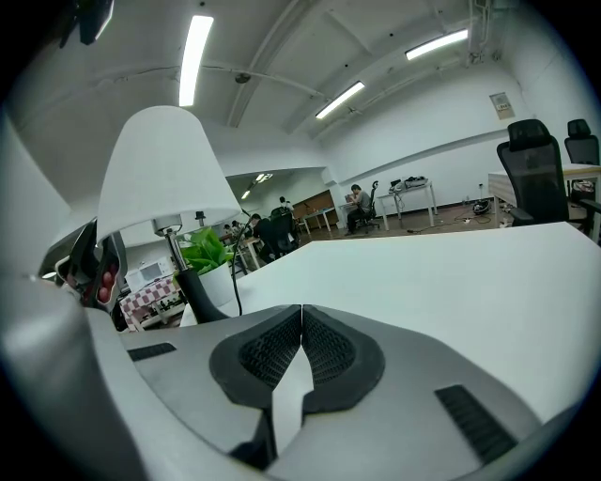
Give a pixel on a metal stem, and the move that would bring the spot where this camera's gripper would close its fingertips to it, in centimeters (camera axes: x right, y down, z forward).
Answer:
(174, 245), offset (-18.6, -3.8, 6.6)

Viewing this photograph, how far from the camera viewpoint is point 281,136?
11.662 ft

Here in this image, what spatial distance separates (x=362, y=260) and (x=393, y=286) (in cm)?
14.3

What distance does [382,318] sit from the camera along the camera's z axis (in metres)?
0.173

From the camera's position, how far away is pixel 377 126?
297.6 centimetres

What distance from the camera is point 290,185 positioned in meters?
5.910

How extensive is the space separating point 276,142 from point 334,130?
75.34 inches

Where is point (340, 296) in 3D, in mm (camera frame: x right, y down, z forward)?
(74, 117, 259)

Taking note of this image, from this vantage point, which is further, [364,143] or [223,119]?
[364,143]

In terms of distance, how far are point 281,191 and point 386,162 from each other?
4.247m

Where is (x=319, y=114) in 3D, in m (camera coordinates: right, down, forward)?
(0.383, -2.634, 2.513)

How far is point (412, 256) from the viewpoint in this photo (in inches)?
11.36

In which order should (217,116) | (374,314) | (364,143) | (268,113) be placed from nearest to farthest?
(374,314) < (217,116) < (268,113) < (364,143)

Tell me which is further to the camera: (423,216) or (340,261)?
(423,216)

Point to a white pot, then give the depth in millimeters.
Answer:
(214, 282), 330 millimeters

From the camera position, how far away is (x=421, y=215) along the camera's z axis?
9.042 ft

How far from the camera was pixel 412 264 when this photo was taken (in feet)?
0.855

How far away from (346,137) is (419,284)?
4.737 metres

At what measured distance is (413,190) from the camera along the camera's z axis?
206.3 centimetres
